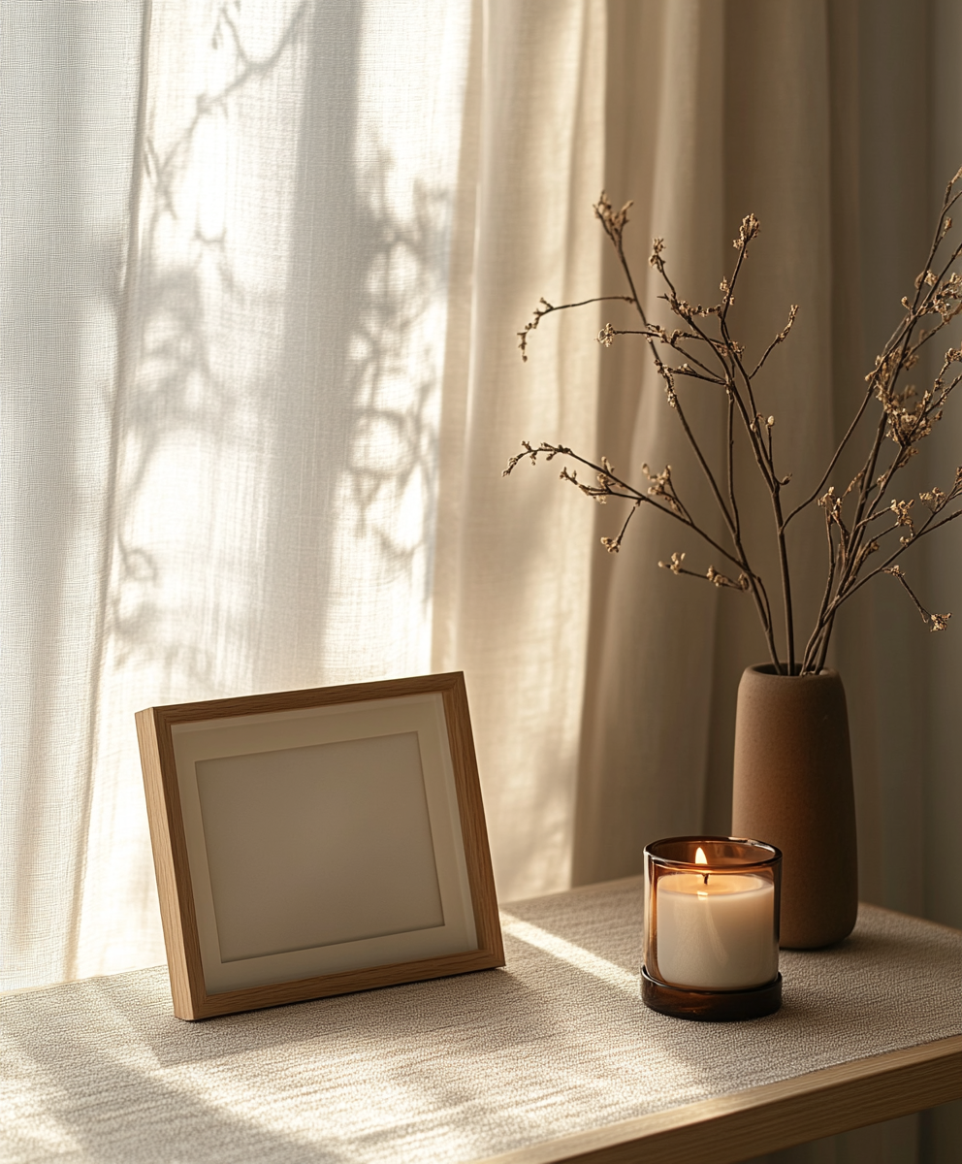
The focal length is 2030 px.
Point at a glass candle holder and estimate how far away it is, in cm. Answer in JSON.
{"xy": [711, 927], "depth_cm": 120.1}
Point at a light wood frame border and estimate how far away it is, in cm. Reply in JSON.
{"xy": [180, 867], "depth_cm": 123.0}
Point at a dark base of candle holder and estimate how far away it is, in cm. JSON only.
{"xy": [711, 1000], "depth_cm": 120.2}
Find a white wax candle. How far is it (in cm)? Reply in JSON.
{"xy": [716, 930], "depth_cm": 120.0}
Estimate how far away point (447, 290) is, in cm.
143.1
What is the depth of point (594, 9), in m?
1.46
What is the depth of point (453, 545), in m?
1.45
